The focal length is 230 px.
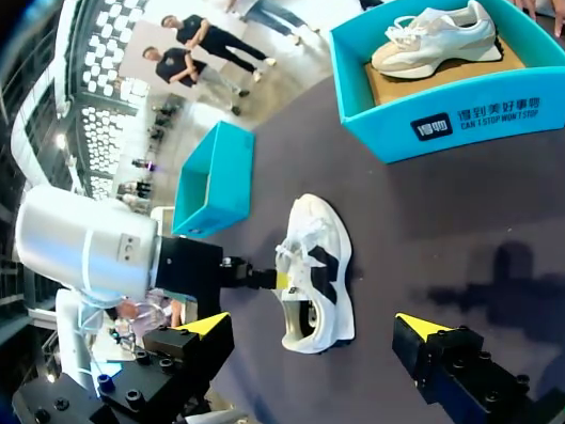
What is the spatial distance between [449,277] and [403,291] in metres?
0.08

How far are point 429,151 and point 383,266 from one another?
208 millimetres

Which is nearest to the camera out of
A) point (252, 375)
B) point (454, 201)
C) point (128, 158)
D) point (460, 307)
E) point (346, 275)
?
point (460, 307)

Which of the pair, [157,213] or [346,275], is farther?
[157,213]

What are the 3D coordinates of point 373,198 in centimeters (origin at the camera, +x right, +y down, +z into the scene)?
(15.8, -2.7, 37.2)

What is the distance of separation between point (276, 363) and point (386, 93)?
2.187 feet

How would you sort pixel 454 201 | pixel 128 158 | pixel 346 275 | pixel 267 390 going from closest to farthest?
pixel 454 201 < pixel 346 275 < pixel 267 390 < pixel 128 158

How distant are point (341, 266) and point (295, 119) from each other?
0.43 metres

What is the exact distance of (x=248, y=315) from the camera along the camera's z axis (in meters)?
0.57

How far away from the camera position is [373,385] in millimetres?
279

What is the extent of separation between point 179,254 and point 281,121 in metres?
0.54

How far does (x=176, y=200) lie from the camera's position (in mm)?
859

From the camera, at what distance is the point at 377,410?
10.00 inches

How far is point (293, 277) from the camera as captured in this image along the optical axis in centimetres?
32.6

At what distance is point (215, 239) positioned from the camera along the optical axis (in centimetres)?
80.4

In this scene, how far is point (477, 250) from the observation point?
22.1cm

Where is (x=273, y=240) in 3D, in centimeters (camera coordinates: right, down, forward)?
(-2.1, 7.0, 54.9)

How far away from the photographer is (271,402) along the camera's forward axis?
442 millimetres

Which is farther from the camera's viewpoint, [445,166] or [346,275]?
[346,275]

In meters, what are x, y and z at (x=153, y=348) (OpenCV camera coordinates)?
(-0.052, 0.050, 0.064)

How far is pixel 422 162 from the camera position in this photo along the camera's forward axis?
0.31 metres

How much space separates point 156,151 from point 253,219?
6.96 meters

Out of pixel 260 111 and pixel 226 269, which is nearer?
pixel 226 269
